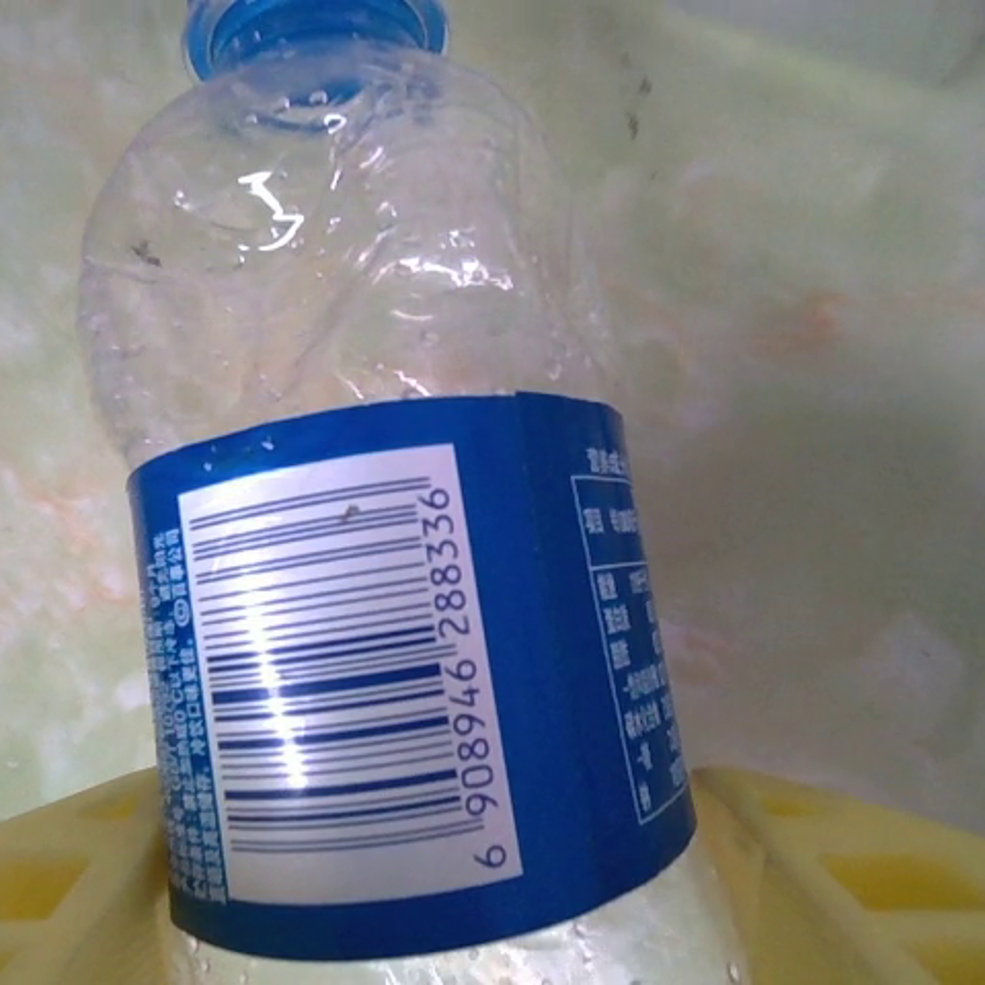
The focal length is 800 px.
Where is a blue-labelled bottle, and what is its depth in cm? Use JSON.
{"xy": [349, 347], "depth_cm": 7.7}
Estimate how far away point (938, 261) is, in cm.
12.6
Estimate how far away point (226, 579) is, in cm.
6.8
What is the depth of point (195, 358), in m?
0.082
